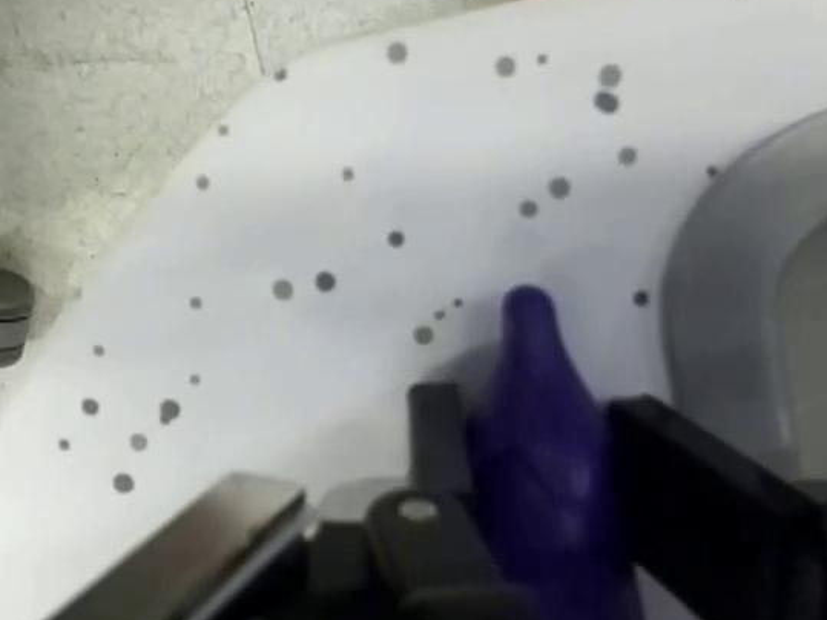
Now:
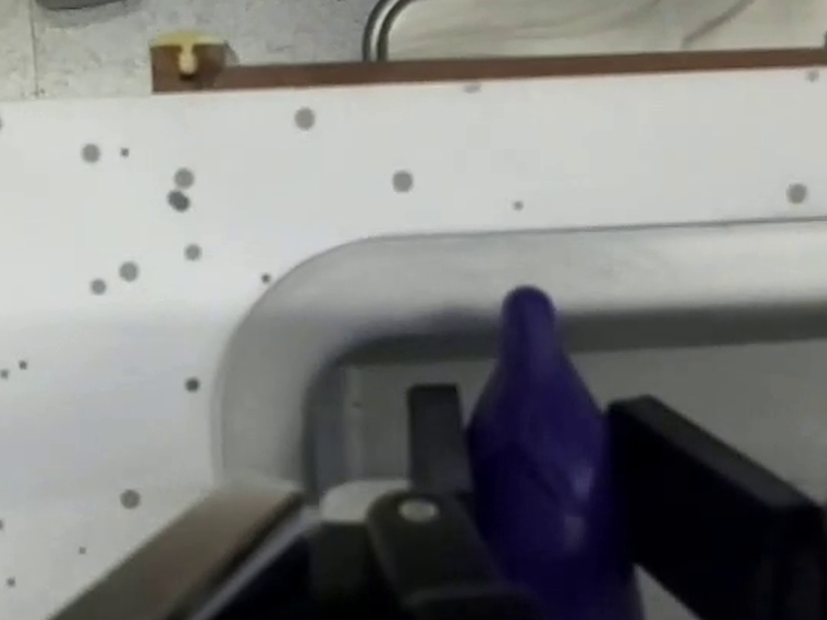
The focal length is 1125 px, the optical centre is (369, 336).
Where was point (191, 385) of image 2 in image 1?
[639, 299]
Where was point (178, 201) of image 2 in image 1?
[606, 103]
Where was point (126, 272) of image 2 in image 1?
[556, 189]
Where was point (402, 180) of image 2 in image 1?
out of view
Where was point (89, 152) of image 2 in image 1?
[504, 65]
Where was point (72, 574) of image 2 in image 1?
hidden
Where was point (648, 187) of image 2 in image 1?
out of view
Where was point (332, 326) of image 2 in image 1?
[798, 213]
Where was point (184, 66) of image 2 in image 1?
out of view
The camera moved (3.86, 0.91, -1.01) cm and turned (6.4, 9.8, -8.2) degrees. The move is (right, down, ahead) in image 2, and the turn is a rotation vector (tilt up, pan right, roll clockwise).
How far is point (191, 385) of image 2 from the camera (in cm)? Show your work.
Match in image 1: (639, 299)
Lens distortion: small
Without the rotation = (639, 299) rotated by (-6.4, -9.8, 8.2) degrees = (436, 449)
Disparity in x = 436 - 191 = 245 px
Pixels from centre = 436 - 369 = 67 px
Depth = (focal length * move right - pixels from centre * move ahead) / disparity = (1125 * 3.86 - 67 * (-1.01)) / 245 = (4342.5 - (-67.67)) / 245 = 4410.17 / 245 = 18.0 cm
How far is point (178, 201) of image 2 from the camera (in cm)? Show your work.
Match in image 1: (606, 103)
Lens distortion: small
Without the rotation = (606, 103) rotated by (-6.4, -9.8, 8.2) degrees = (429, 256)
Disparity in x = 429 - 178 = 251 px
Pixels from centre = 429 - 369 = 60 px
Depth = (focal length * move right - pixels from centre * move ahead) / disparity = (1125 * 3.86 - 60 * (-1.01)) / 251 = (4342.5 - (-60.6)) / 251 = 4403.1 / 251 = 17.5 cm
